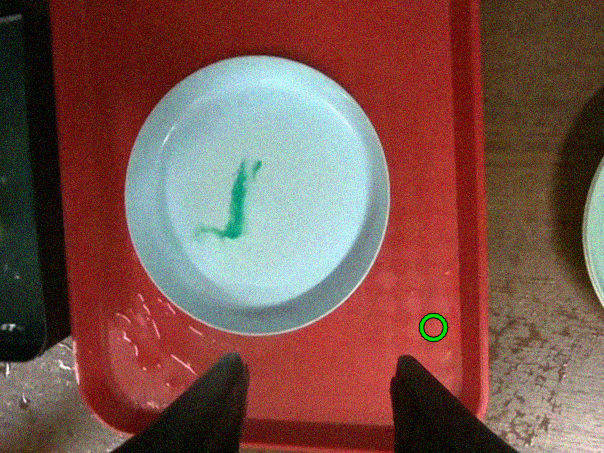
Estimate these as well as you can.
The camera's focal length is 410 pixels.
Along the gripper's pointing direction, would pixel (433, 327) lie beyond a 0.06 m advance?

yes

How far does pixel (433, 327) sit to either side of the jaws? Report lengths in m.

right: 0.078 m

